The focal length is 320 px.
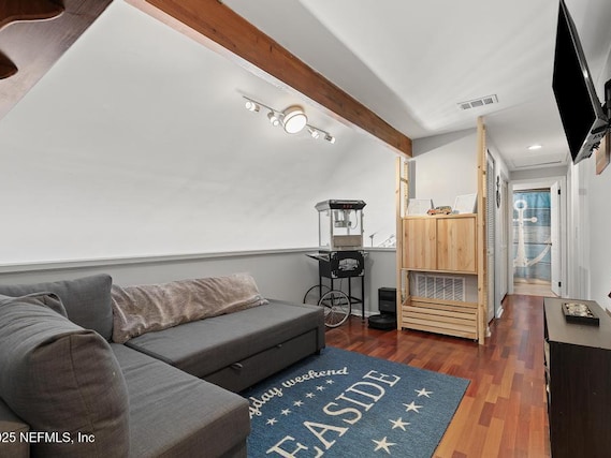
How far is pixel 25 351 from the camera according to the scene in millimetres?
876

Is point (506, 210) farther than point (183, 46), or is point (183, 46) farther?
point (506, 210)

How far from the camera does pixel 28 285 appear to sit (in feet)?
6.64

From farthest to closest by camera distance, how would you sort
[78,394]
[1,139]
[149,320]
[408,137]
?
[408,137], [149,320], [1,139], [78,394]

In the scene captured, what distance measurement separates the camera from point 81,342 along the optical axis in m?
0.92

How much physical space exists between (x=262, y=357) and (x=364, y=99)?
2.32m

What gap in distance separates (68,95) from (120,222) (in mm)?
1096

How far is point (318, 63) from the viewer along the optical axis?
2.25 metres

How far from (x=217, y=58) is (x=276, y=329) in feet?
6.63

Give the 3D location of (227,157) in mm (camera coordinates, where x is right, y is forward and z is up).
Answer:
(-728, 3045, 673)

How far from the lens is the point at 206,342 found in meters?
2.18

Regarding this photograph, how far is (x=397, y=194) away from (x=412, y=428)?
2613 millimetres

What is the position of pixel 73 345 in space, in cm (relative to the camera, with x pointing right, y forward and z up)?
(-63, 91, -32)

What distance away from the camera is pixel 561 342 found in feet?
4.56

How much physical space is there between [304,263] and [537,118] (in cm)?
315

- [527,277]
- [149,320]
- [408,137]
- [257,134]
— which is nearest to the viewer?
[149,320]

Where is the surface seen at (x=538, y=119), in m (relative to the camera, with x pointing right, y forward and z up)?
(2.46, 3.30, 1.16)

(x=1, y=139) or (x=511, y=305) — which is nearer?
(x=1, y=139)

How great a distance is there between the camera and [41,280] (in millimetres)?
2271

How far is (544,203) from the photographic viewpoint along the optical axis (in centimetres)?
721

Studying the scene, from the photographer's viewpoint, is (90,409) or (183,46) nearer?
(90,409)

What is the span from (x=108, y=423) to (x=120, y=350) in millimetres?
1315

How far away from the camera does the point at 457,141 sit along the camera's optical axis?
148 inches
